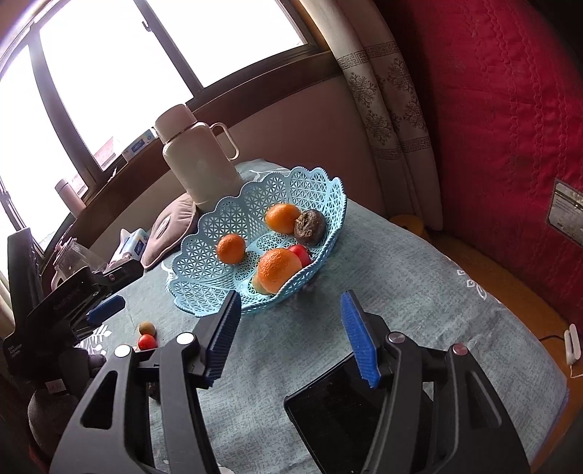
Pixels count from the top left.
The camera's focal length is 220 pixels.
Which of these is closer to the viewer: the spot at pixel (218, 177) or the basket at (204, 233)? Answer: the basket at (204, 233)
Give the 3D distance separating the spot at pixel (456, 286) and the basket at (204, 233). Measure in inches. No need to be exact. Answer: 12 in
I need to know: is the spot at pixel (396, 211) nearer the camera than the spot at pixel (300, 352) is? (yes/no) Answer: no
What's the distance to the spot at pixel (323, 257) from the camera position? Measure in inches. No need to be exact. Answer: 7 in
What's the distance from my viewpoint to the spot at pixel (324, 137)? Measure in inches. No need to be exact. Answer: 31 in
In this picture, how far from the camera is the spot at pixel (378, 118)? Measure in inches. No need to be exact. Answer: 28 in
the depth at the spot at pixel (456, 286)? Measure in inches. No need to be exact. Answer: 5 in
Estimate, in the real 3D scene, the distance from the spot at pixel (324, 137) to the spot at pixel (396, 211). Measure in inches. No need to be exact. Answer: 20 in
